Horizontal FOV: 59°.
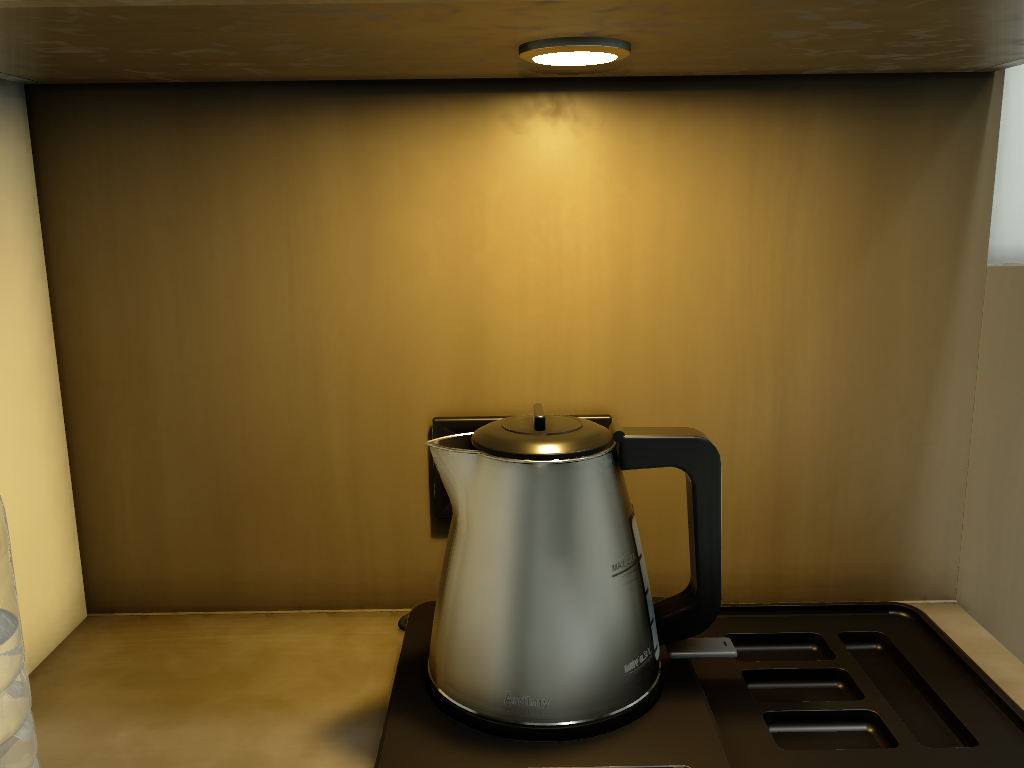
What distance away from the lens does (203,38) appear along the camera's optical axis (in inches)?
19.76

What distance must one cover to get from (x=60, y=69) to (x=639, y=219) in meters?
0.429

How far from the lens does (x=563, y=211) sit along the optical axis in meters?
0.708

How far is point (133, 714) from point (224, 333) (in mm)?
291

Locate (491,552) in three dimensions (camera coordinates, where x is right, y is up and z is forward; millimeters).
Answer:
(-12, -101, 539)

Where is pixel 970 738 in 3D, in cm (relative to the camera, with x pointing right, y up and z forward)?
(28.6, -22.1, 56.0)

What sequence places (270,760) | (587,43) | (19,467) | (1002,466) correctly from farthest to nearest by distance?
1. (1002,466)
2. (19,467)
3. (270,760)
4. (587,43)

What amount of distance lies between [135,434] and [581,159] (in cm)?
42.7

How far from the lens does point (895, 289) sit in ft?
2.371

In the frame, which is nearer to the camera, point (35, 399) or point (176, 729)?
point (176, 729)

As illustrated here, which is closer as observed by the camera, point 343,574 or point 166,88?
point 166,88

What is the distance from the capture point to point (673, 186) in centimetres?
70.5

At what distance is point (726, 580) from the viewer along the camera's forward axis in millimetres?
773

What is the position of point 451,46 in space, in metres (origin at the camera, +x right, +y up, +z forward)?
(-0.036, 0.203, 0.540)

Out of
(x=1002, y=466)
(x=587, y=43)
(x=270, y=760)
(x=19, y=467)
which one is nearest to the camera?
(x=587, y=43)

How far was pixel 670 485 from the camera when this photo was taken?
75.5 cm

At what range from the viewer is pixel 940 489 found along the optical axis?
75.8 cm

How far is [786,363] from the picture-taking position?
2.409ft

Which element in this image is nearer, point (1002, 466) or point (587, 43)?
point (587, 43)

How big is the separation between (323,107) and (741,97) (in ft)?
1.056

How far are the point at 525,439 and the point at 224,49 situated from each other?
29.7 cm

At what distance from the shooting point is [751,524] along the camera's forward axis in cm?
76.3

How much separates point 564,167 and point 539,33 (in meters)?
0.204
